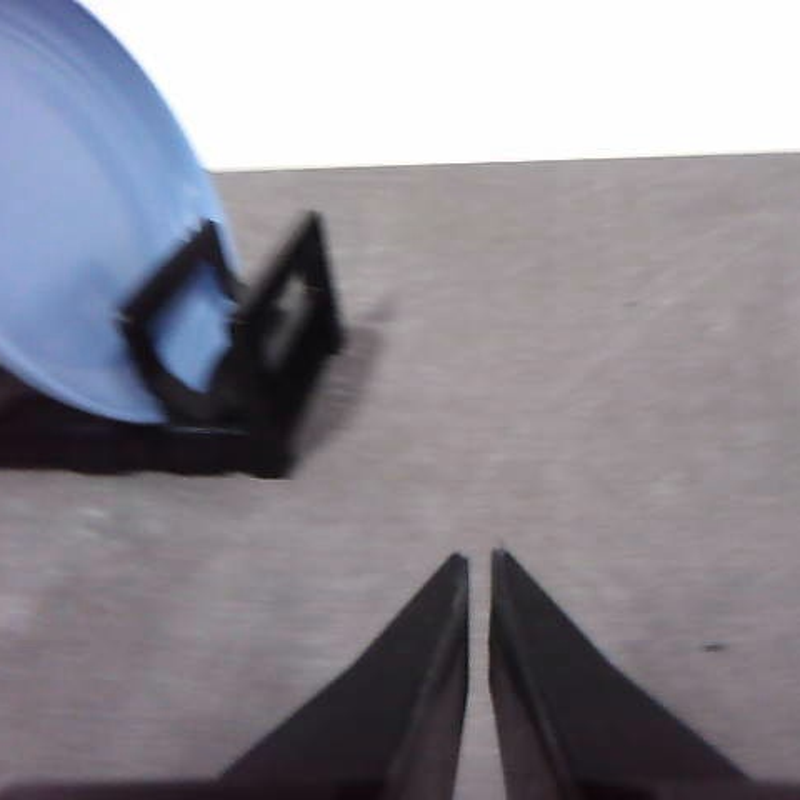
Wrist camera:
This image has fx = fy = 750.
1. What two moves in the plane at right angles to the fingers would put the TCP in line with the light blue plate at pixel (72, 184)?
Left 0.184m / up 0.038m
2. The light blue plate is how far from the camera?
~0.343m
